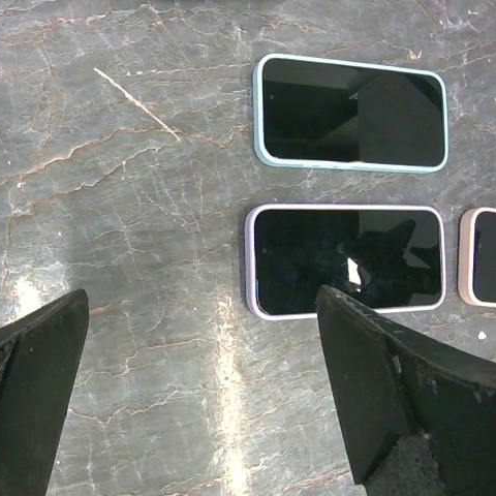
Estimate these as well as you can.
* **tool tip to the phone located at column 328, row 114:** 19 cm
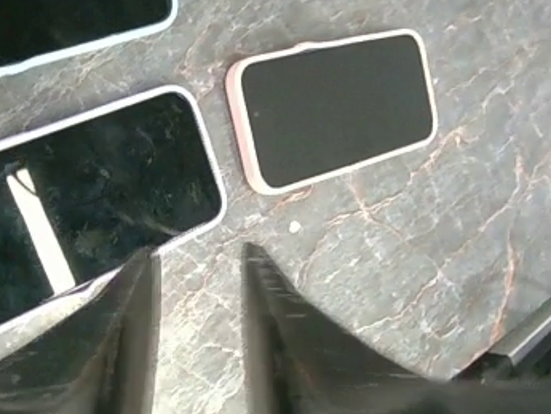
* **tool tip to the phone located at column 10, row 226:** 15 cm
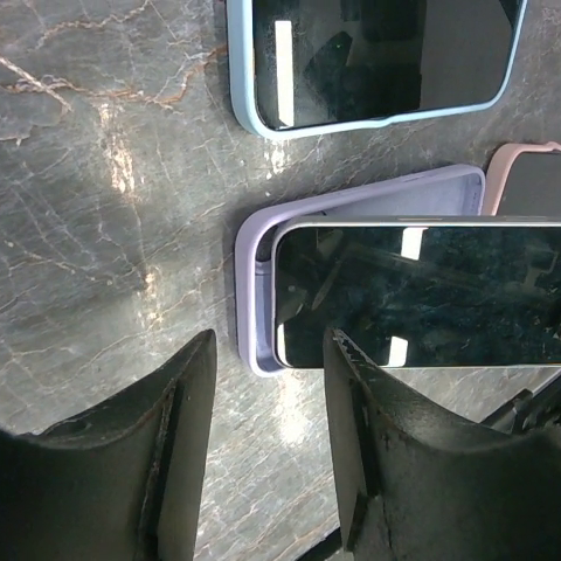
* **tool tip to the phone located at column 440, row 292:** 8 cm
